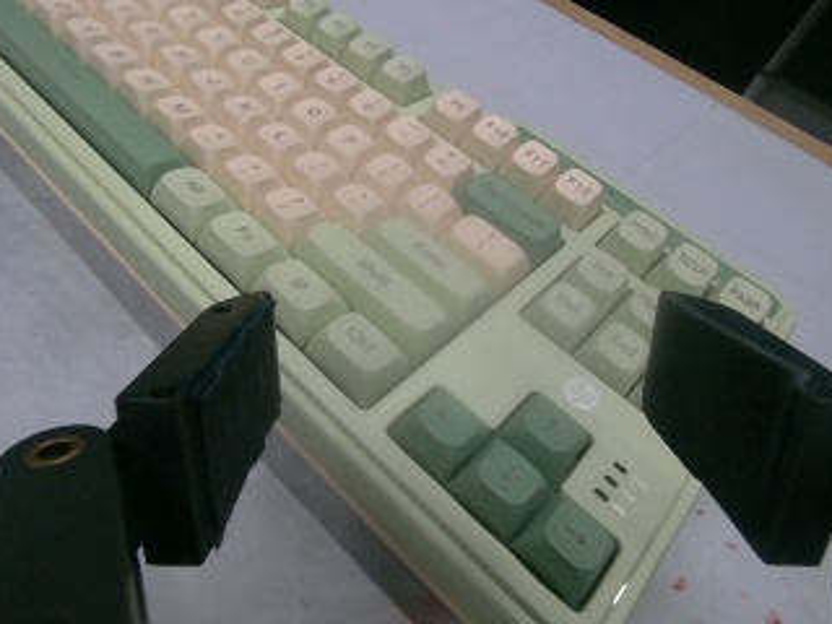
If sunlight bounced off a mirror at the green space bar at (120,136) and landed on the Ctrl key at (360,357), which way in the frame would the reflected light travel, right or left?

right

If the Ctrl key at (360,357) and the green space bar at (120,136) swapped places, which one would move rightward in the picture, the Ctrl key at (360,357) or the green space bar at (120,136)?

the green space bar

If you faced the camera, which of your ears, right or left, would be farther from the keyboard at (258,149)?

left

